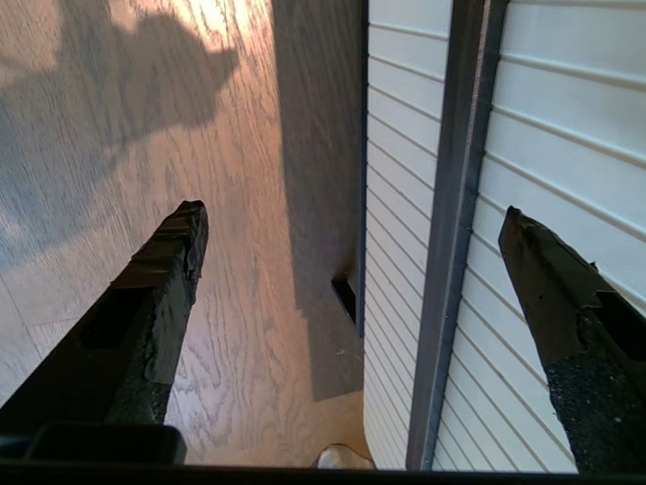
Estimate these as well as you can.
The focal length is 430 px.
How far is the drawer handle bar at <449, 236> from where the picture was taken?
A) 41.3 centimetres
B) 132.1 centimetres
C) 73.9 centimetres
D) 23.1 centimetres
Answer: D
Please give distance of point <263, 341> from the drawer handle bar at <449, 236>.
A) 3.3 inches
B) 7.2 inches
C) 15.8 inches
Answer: C
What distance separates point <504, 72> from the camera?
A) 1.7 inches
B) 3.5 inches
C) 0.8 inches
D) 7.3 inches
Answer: D
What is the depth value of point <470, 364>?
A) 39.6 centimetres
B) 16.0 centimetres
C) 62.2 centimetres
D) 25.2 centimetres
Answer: D
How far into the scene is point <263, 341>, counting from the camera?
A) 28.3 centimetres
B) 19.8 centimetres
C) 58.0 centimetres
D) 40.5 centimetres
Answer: C
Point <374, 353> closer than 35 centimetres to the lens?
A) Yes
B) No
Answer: B
